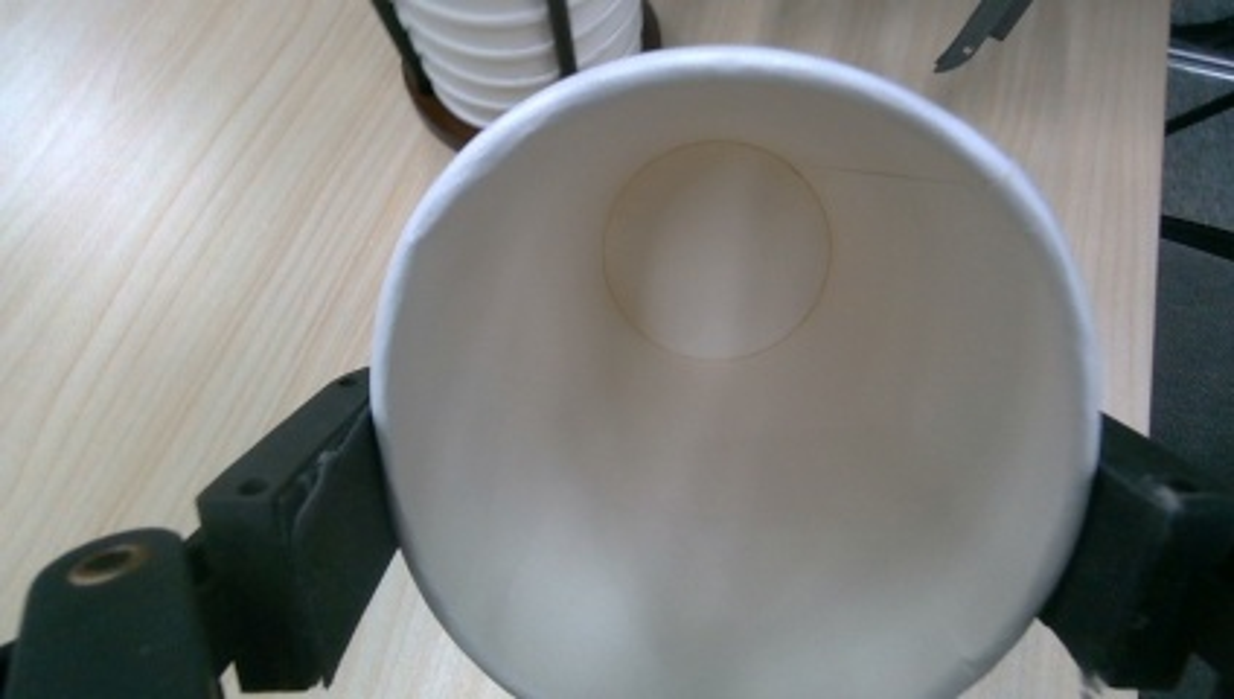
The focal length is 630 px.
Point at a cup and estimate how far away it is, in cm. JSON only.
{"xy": [737, 406], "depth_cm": 13.3}
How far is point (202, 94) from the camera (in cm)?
26.3
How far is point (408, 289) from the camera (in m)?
0.070
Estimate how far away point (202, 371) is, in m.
0.223
